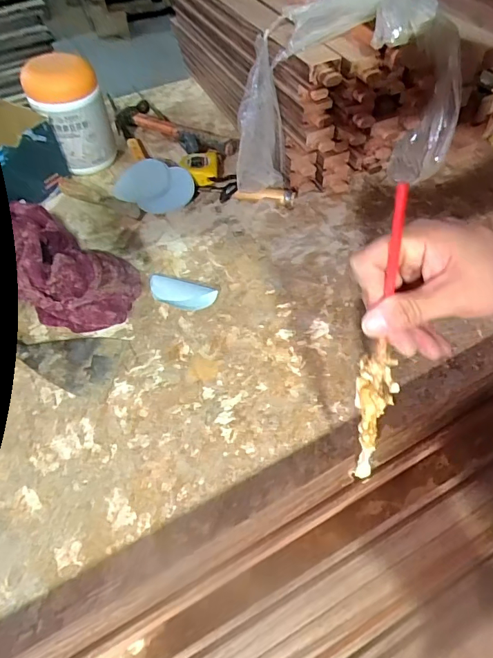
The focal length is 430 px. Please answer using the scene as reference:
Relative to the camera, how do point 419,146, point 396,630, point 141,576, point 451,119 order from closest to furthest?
point 396,630, point 141,576, point 451,119, point 419,146

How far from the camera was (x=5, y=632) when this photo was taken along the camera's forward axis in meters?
0.371

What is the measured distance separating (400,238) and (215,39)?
0.660 meters

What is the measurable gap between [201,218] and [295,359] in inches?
11.63

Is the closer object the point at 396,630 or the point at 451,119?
the point at 396,630

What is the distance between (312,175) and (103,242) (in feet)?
1.115

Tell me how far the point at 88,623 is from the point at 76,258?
14.16 inches

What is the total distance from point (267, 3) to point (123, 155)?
1.106 feet

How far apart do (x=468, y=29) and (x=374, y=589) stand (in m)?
0.707

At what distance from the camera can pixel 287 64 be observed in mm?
557

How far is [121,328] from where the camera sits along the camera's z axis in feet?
1.827

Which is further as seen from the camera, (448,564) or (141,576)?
(141,576)

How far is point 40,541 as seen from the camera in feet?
1.353

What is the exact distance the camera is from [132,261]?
0.630 meters

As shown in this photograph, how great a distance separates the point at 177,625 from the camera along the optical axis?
14.48 inches

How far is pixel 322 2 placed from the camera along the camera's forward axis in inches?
20.95

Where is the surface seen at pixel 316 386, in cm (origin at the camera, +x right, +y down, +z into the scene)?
(8.1, 6.5, 49.9)

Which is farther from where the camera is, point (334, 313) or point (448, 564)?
point (334, 313)

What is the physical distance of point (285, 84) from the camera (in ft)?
1.945

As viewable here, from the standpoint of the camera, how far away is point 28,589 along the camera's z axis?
1.277 feet

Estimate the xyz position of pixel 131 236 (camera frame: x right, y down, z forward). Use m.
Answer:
(-0.174, -0.140, 0.656)

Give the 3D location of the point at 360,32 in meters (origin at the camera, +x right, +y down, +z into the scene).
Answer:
(0.146, -0.378, 0.554)

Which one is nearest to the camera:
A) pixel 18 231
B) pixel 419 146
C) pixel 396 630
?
pixel 396 630
